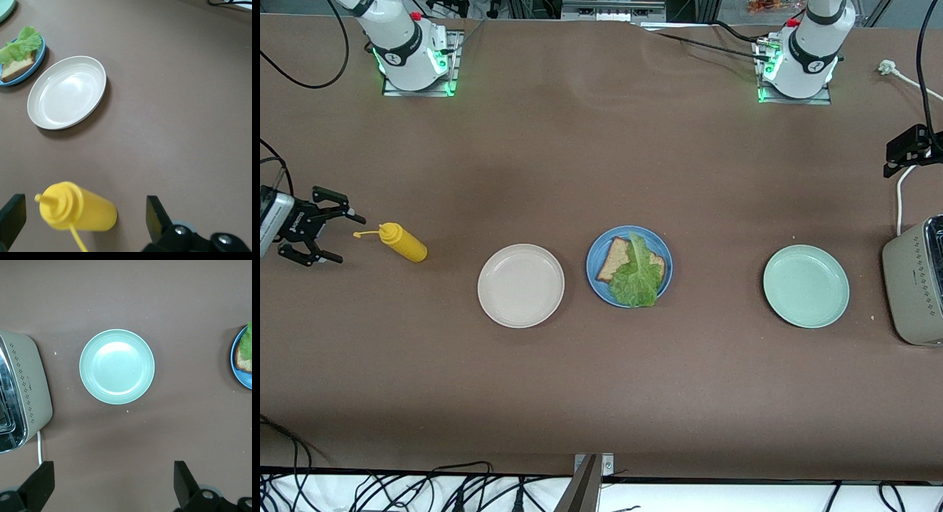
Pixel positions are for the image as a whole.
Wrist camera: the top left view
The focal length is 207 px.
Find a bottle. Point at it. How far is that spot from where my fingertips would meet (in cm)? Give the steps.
Where the fingertips would meet: at (88, 200), depth ≈ 16.4 cm
Bottle: at (77, 206), depth ≈ 20.5 cm
Forward = object depth - fingertip depth = 20.5 - 16.4 = 4.1 cm
Right of the fingertips ≈ -1.4 cm
Down from the fingertips ≈ 2.2 cm
Total distance = √(forward² + right² + down²) = √(4.1² + (-1.4)² + 2.2²) = 4.9 cm
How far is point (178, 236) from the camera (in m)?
0.099
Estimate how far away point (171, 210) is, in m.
0.297
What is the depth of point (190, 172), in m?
0.312
